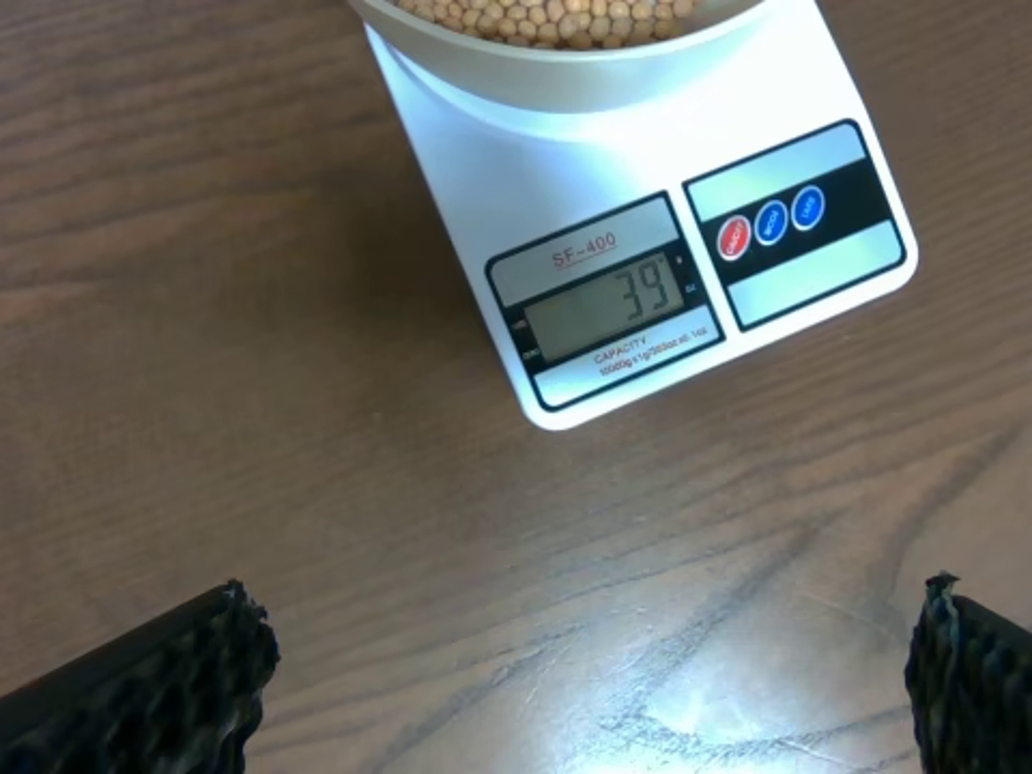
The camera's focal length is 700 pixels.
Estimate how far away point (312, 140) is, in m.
0.253
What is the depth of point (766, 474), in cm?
25.0
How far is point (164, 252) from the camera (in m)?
0.246
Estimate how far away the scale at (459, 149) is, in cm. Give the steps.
Actual size ≈ 14.9 cm
Opposite edges: (452, 237), (847, 73)
Size in pixels = √((847 − 452)² + (237 − 73)²) = 428 px
Distance from the camera = focal length × actual size / size in pixels = 700 × 14.9 / 428 = 24.4 cm
